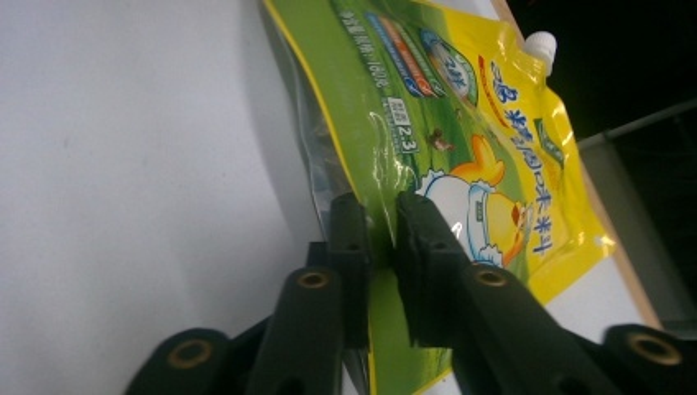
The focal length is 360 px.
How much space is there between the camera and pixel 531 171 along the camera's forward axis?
0.508 feet

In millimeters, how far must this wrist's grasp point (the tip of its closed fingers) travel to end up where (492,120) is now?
80

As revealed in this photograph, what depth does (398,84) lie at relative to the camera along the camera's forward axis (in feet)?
0.339

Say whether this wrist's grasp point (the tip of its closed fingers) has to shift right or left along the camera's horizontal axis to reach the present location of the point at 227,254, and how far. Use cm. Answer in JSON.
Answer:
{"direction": "left", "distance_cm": 4.1}

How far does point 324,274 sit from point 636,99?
161.7 cm

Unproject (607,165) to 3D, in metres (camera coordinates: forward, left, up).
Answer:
(1.348, -0.987, 0.121)

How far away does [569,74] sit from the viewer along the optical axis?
4.463ft

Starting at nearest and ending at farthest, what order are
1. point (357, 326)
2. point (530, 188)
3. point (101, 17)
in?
point (357, 326) → point (101, 17) → point (530, 188)

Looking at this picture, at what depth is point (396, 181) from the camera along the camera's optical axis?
0.093m

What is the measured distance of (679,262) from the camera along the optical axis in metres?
1.349

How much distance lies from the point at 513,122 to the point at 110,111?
16.2cm

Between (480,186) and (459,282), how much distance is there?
0.056 m

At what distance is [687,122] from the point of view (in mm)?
1177

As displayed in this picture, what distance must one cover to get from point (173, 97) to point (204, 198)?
0.030 m

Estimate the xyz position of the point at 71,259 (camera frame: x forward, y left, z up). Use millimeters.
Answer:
(75, 58, -13)

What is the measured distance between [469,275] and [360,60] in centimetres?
6.6

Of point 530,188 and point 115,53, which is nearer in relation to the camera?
point 115,53

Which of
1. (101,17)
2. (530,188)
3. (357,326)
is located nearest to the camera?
(357,326)

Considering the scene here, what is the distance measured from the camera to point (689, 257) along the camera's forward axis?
134.0cm

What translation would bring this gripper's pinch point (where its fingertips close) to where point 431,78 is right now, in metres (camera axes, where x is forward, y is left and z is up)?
(0.009, -0.020, 0.047)

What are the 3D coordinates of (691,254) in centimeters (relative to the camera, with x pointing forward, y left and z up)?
(133.4, -128.9, -21.4)

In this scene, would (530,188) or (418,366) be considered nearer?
(418,366)

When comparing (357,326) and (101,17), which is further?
(101,17)

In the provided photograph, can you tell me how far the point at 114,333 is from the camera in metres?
0.075

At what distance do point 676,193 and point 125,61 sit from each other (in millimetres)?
1773

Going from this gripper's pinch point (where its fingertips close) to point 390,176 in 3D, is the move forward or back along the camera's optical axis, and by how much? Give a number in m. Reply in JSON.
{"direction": "back", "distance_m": 0.020}

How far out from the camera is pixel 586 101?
1.356 metres
